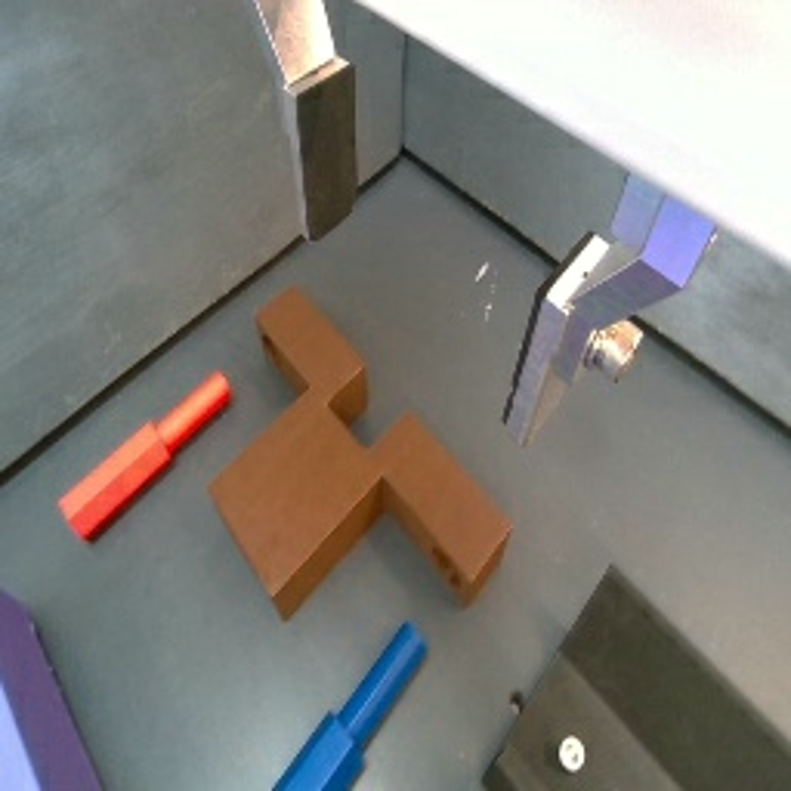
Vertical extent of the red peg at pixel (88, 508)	2 centimeters
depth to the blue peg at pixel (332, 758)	20 centimeters
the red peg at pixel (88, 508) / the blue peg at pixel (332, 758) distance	16 centimeters
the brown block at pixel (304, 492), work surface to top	3 centimeters
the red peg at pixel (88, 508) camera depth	26 centimeters
